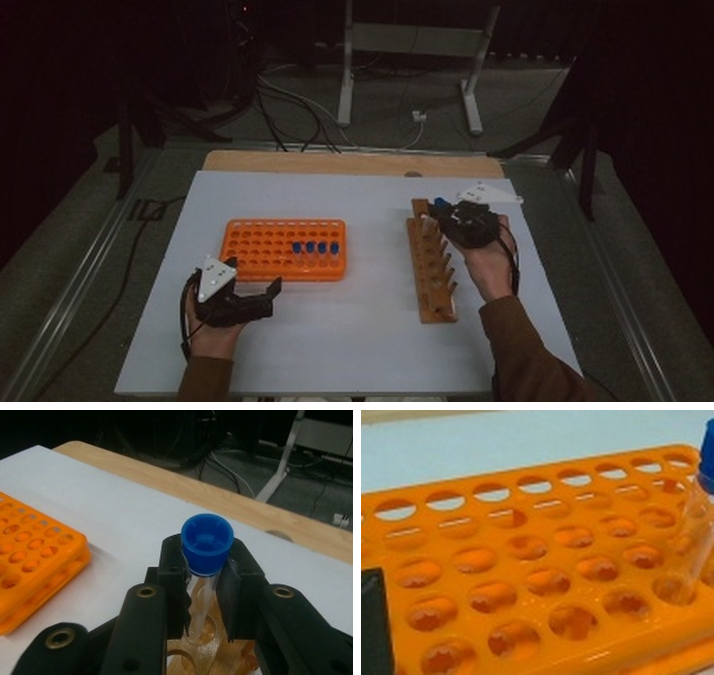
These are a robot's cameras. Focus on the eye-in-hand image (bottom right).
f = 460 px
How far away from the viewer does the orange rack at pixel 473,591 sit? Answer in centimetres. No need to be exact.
Roughly 17 cm from the viewpoint.
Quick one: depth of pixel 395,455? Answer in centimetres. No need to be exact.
It's 35 cm away.
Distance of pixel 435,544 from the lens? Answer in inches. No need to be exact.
Estimated at 8 in.
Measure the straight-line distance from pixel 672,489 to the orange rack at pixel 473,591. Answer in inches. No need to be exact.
Around 5 in, point to point.
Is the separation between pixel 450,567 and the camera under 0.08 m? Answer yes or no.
no
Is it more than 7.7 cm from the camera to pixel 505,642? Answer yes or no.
yes
